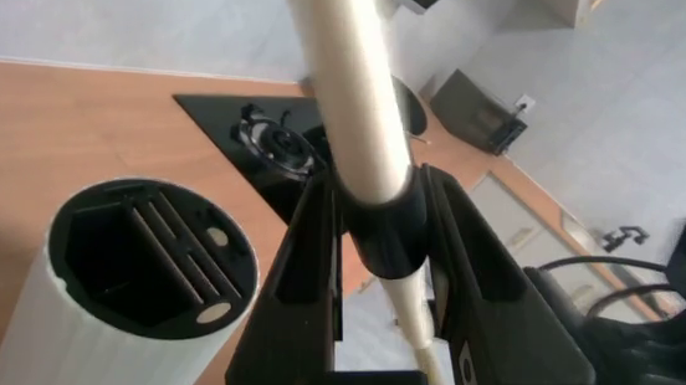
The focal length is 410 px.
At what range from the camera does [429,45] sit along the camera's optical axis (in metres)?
1.459

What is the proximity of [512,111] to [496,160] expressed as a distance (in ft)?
0.861

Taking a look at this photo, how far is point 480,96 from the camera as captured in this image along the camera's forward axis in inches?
62.46

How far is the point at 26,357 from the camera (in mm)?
201

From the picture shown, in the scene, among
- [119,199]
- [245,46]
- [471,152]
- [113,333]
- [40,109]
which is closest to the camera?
[113,333]

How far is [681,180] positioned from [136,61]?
6.377ft

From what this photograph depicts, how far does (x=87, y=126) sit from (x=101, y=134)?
0.066 feet

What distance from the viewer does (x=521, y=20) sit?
1.675 m

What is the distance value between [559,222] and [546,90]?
1.897ft

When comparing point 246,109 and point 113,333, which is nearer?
point 113,333

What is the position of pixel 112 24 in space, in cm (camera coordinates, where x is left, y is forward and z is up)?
(36.1, 63.5, 26.4)

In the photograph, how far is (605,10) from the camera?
1.550 metres

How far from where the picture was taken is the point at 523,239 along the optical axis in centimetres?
145.7

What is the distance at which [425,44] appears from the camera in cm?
142.9

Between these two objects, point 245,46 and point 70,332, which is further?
point 245,46

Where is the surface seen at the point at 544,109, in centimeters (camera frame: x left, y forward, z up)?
(-87.5, 171.4, 35.8)

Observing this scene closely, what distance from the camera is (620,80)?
5.185 feet

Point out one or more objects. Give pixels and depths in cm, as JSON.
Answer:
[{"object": "black gas stove", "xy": [271, 133], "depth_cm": 81.2}]
